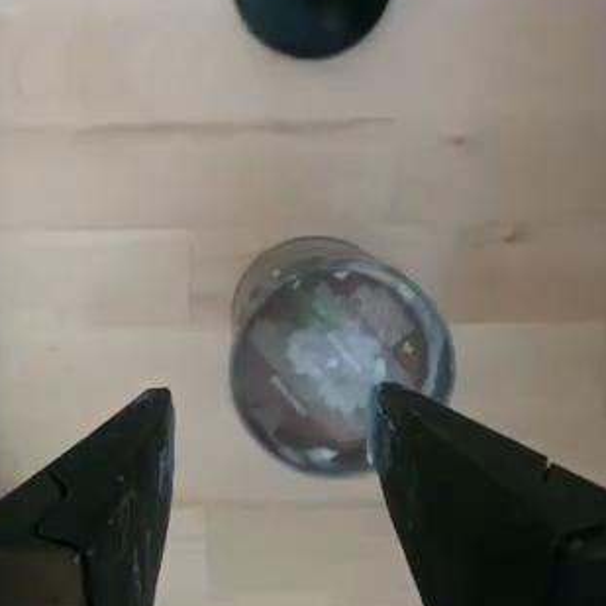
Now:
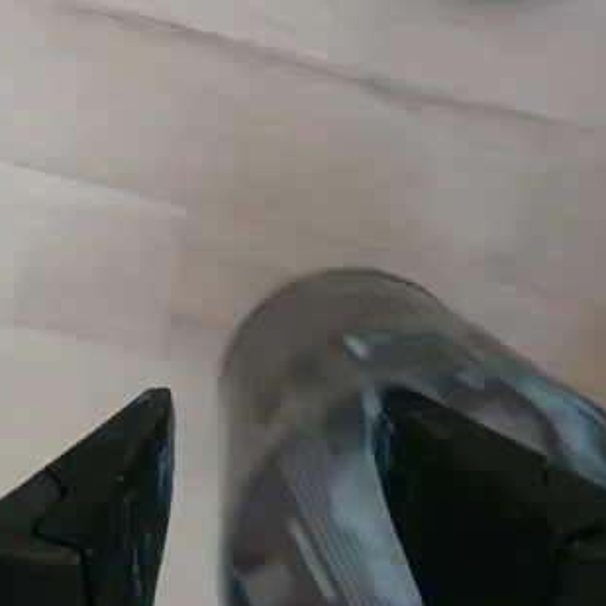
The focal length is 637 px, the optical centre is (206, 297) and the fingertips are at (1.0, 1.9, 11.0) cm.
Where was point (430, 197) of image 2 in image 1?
[331, 183]
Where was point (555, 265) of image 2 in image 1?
[423, 205]
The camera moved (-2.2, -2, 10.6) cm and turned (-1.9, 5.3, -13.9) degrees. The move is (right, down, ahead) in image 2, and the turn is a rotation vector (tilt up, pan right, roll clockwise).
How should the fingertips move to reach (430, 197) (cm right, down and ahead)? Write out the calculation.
Same point in image 1: (331, 183)
Lens distortion: small
Without the rotation = (331, 183) rotated by (1.9, -5.3, 13.9) degrees = (298, 189)
Disparity in x = 298 − 430 = -132 px
Pixels from centre = 298 − 206 = 92 px
Depth = (focal length × move right − pixels from centre × move ahead) / disparity = (637 × (-2.2) − 92 × 10.6) / (-132) = (-1401.4 − 975.2) / (-132) = -2376.6 / (-132) = 18.0 cm
Right of the camera = (x − centre x) × depth / focal length = (430 − 206) × 18.0 / 637 = 6.3 cm
Down from the camera = (y − centre y) × depth / focal length = (197 − 297) × 18.0 / 637 = -2.8 cm
Offset = (right, down, depth) − fingertips = (6.3, -2.8, 18.0) − (1.0, 1.9, 11.0) = (5.3, -4.7, 7.0) cm
Between the fingers? no
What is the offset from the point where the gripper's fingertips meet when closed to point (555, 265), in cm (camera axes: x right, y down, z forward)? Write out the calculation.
Same point in image 1: (423, 205)
Lens distortion: small
Without the rotation = (423, 205) rotated by (1.9, -5.3, 13.9) degrees = (378, 233)
Disparity in x = 378 − 555 = -177 px
Pixels from centre = 378 − 206 = 172 px
Depth = (focal length × move right − pixels from centre × move ahead) / disparity = (637 × (-2.2) − 172 × 10.6) / (-177) = (-1401.4 − 1823.2) / (-177) = -3224.6 / (-177) = 18.2 cm
Right of the camera = (x − centre x) × depth / focal length = (555 − 206) × 18.2 / 637 = 10.0 cm
Down from the camera = (y − centre y) × depth / focal length = (265 − 297) × 18.2 / 637 = -0.9 cm
Offset = (right, down, depth) − fingertips = (10.0, -0.9, 18.2) − (1.0, 1.9, 11.0) = (9.0, -2.8, 7.2) cm
Between the fingers? no
